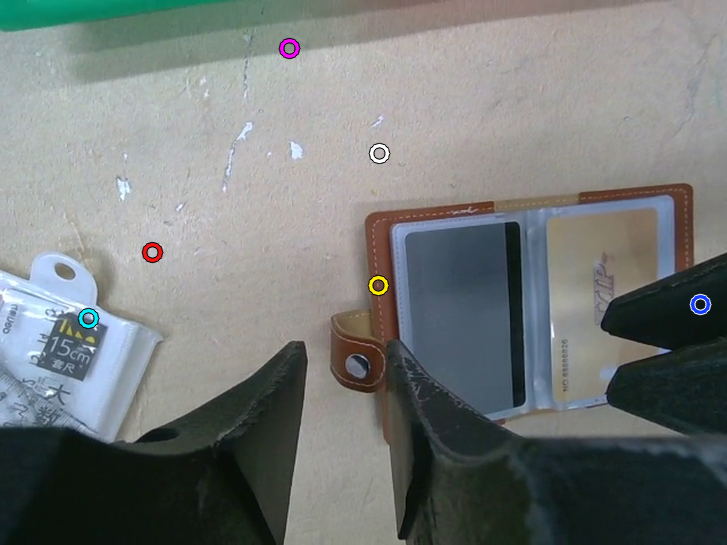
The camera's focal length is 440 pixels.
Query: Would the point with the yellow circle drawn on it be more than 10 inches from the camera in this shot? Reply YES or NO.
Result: NO
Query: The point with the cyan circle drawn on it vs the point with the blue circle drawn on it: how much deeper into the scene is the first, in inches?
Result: about 1.7 inches
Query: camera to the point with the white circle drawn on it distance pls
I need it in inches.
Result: about 7.5 inches
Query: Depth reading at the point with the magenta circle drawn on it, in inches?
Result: about 7.1 inches
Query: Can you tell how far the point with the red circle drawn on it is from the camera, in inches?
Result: about 7.2 inches
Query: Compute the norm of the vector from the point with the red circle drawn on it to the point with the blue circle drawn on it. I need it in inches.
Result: about 7.8 inches
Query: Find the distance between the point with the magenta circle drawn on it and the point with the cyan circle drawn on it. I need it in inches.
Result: about 5.4 inches
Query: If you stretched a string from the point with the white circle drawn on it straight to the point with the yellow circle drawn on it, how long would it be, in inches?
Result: about 2.2 inches
